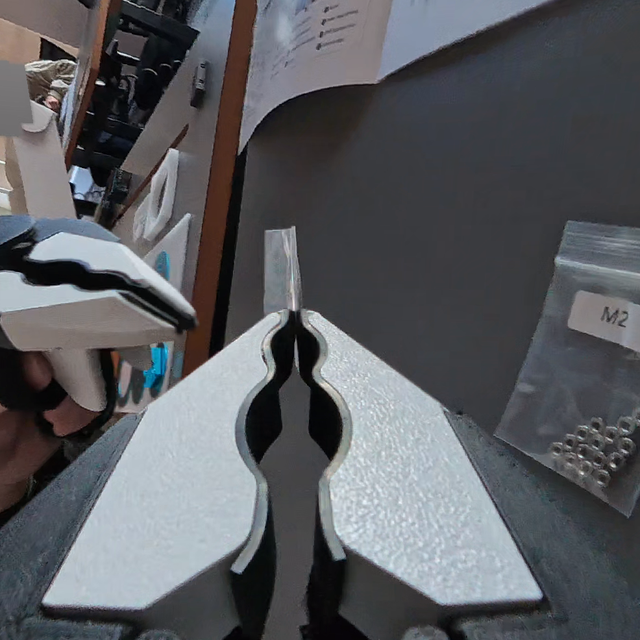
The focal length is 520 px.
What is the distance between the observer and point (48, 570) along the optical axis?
0.212 ft

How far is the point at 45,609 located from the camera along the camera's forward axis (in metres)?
0.060

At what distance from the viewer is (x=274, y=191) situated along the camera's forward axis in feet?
1.040

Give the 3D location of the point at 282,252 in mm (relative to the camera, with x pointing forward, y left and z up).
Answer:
(154, 12, 19)

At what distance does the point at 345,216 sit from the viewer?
24.5 centimetres

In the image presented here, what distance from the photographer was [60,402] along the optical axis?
8.78 inches

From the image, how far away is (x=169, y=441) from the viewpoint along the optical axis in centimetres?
8.7

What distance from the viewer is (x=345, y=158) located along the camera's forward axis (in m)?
0.255

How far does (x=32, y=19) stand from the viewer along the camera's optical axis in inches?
182.62

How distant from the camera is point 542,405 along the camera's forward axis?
0.141 meters
